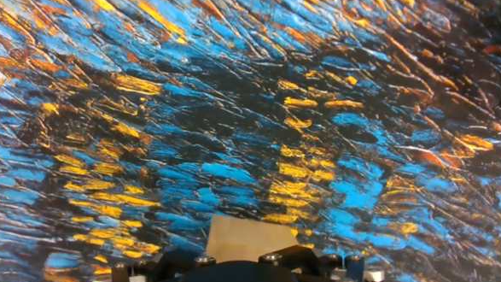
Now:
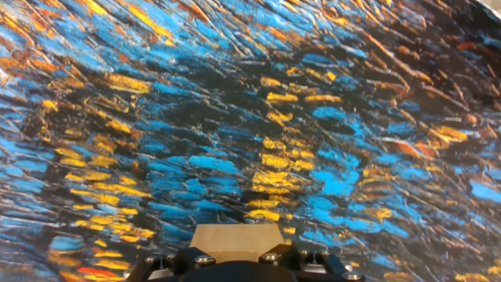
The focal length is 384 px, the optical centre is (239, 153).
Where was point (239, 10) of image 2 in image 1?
[255, 8]
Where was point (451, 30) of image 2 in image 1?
[478, 33]
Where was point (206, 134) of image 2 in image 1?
[219, 140]
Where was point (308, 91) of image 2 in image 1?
[328, 96]
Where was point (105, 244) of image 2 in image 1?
[105, 260]
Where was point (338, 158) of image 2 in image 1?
[360, 168]
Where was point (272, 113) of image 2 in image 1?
[290, 118]
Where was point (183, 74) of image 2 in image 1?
[195, 75]
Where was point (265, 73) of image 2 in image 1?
[282, 75]
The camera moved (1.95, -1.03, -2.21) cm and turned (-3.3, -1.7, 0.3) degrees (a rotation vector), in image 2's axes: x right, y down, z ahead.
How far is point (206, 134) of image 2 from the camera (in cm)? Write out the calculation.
In image 1: (219, 140)
Lens distortion: small
Corrected for the turn = (219, 140) rotated by (3.3, 1.7, -0.3) degrees = (230, 118)
Shift in x = 230 - 206 = 24 px
Pixels from centre = 230 - 239 = -9 px
Depth = (focal length × move right - pixels from centre × move ahead) / shift = (384 × 1.95 - (-9) × (-2.21)) / 24 = (748.8 - 19.89) / 24 = 728.91 / 24 = 30.4 cm
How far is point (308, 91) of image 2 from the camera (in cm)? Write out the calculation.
In image 1: (328, 96)
Lens distortion: small
Corrected for the turn = (328, 96) rotated by (3.3, 1.7, -0.3) degrees = (341, 72)
Shift in x = 341 - 308 = 33 px
Pixels from centre = 341 - 239 = 102 px
Depth = (focal length × move right - pixels from centre × move ahead) / shift = (384 × 1.95 - 102 × (-2.21)) / 33 = (748.8 - (-225.42)) / 33 = 974.22 / 33 = 29.5 cm
